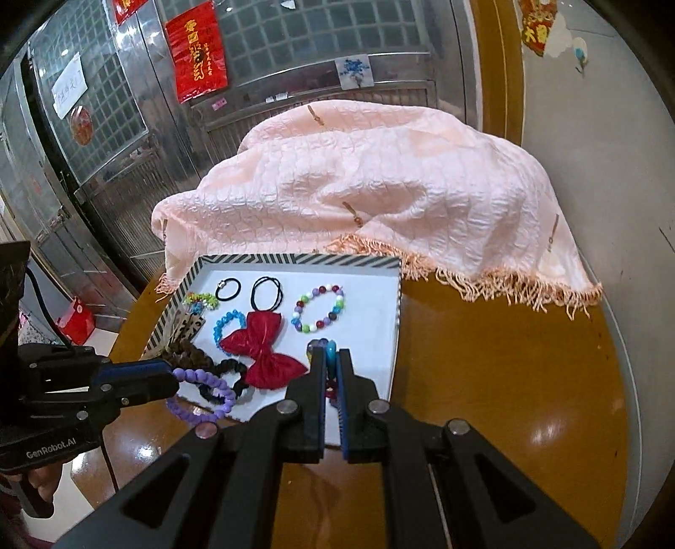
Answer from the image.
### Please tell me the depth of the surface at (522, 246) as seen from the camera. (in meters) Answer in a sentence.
The surface at (522, 246) appears at a camera distance of 0.271 metres.

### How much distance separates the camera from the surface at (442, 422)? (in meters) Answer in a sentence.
From where the picture was taken, the surface at (442, 422) is about 0.213 metres away.

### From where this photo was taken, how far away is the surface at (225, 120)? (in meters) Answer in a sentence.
The picture puts the surface at (225, 120) at a depth of 0.561 metres.

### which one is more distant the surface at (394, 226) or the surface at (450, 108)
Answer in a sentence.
Comparing the surface at (394, 226) with the surface at (450, 108), the object at greater depth is the surface at (450, 108).

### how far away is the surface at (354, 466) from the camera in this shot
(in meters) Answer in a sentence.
The depth of the surface at (354, 466) is 0.204 metres.

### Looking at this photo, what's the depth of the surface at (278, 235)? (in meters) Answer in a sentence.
The camera's distance to the surface at (278, 235) comes out to 0.446 metres.

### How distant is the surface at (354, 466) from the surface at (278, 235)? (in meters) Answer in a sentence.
The distance of the surface at (278, 235) from the surface at (354, 466) is about 0.375 metres.

